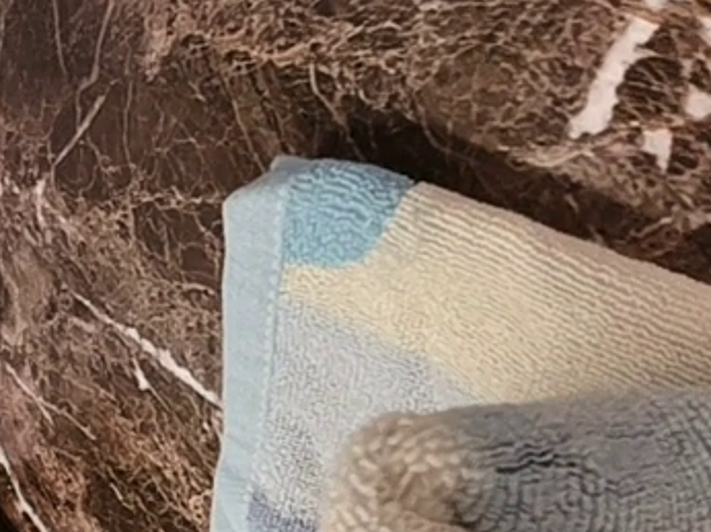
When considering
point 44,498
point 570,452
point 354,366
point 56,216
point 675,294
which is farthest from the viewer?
point 44,498

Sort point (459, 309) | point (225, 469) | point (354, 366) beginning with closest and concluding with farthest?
1. point (459, 309)
2. point (354, 366)
3. point (225, 469)

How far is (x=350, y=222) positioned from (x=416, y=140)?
0.03 meters

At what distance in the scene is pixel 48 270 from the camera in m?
0.26

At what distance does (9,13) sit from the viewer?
0.855ft

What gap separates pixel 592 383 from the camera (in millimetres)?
114

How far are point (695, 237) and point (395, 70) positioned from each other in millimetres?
71

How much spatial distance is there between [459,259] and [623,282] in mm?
30

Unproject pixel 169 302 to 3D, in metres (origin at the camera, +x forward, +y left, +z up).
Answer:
(0.211, 0.057, -0.011)

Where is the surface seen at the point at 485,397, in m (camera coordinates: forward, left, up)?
(0.131, -0.025, -0.025)

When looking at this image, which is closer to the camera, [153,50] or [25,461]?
[153,50]

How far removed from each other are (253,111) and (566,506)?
0.13 meters

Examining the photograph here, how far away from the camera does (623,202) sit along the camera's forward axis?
0.12 metres

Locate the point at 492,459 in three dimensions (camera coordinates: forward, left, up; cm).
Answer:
(7.6, -1.5, -2.2)

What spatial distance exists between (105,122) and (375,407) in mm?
135

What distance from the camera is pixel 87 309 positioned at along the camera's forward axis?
0.803 feet

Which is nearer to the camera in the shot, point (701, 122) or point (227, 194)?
point (701, 122)

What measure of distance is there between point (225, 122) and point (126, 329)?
8.7 centimetres

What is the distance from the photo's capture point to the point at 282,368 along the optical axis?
0.531 ft

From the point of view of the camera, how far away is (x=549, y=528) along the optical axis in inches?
2.92

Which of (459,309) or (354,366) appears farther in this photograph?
(354,366)

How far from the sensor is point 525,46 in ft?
0.42

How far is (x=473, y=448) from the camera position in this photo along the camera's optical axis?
0.08 metres
